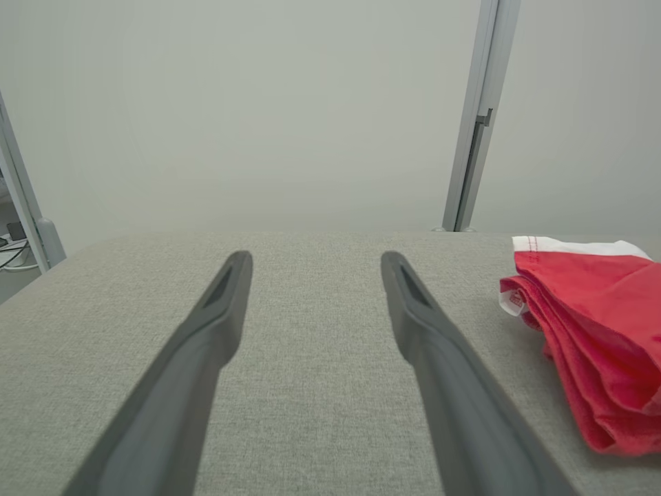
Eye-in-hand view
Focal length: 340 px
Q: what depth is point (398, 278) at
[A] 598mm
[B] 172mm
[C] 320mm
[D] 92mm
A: [D]
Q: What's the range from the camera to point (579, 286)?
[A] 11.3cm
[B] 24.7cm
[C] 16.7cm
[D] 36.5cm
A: [B]
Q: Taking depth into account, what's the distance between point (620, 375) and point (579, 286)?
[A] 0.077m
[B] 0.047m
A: [A]
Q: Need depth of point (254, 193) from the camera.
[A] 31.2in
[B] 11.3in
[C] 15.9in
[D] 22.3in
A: [A]
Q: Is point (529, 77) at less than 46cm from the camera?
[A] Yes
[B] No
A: [B]
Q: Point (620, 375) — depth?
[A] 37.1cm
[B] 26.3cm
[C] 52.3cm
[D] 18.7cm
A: [D]
